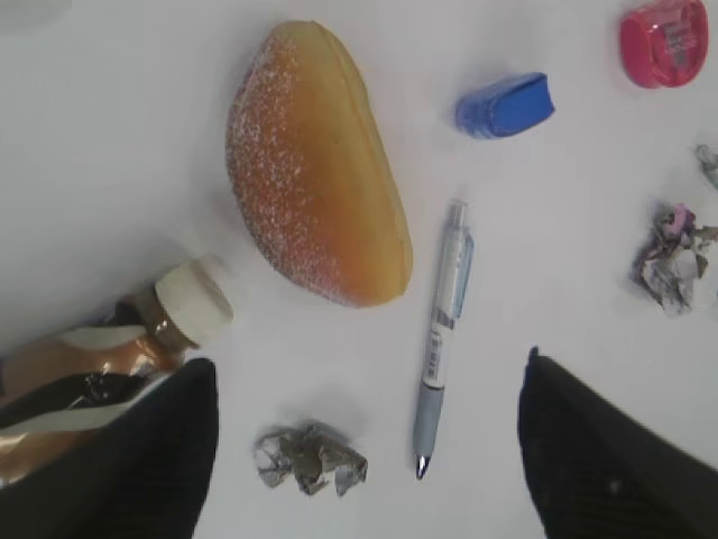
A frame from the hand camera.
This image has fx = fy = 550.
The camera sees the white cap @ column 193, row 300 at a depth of 22.0 cm.
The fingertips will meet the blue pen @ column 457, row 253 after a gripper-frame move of 4.5 cm to the right, 2.5 cm down and 15.2 cm forward.
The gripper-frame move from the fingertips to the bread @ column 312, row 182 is 1.9 cm to the left, 2.6 cm up and 9.0 cm forward.
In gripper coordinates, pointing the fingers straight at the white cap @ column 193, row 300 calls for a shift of 6.9 cm to the left and 2.4 cm down.
